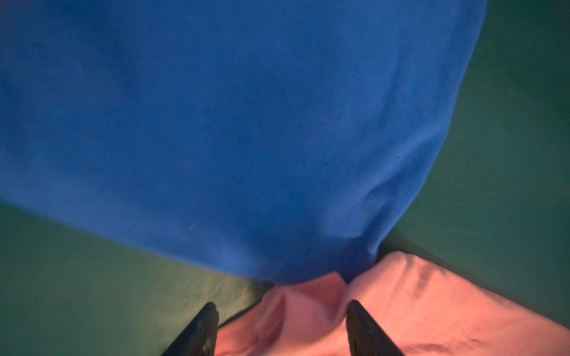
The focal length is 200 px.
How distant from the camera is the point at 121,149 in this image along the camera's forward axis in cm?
10.1

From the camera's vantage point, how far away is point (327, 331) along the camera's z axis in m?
0.120

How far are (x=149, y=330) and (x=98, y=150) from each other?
133 mm

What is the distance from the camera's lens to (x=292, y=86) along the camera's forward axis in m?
0.107

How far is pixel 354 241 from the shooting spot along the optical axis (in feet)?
0.431

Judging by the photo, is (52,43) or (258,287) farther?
(258,287)

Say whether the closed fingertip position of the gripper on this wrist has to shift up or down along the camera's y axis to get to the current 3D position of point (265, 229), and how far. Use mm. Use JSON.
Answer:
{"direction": "up", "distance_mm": 26}

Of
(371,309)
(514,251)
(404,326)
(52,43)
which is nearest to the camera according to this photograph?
(52,43)

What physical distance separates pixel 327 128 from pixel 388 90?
39 mm

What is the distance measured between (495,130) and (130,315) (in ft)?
1.080

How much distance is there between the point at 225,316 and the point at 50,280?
12.6 cm

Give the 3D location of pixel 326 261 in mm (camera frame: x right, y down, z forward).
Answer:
(29, 47, 133)

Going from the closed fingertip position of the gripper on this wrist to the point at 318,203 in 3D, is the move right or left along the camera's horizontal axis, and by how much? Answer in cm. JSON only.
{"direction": "right", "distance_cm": 2.3}

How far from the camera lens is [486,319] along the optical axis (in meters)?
0.188

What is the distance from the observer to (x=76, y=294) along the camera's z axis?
14.4cm

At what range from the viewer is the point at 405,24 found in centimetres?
10.6

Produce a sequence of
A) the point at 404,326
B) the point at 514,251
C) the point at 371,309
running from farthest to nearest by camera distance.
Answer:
the point at 514,251
the point at 404,326
the point at 371,309

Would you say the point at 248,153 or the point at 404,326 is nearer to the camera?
the point at 248,153

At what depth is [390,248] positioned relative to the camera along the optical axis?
0.173m

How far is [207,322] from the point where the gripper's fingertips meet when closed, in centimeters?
3.3

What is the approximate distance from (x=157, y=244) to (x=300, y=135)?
0.099 m

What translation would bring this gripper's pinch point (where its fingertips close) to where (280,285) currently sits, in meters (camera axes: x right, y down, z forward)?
(0.000, 0.012, 0.040)

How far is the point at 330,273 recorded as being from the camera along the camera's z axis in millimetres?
136

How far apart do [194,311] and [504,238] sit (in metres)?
0.284

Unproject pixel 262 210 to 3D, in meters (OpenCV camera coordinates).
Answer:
(-0.012, 0.013, 0.117)

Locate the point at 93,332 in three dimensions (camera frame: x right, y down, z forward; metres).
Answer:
(-0.142, 0.102, 0.149)

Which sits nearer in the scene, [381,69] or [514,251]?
[381,69]
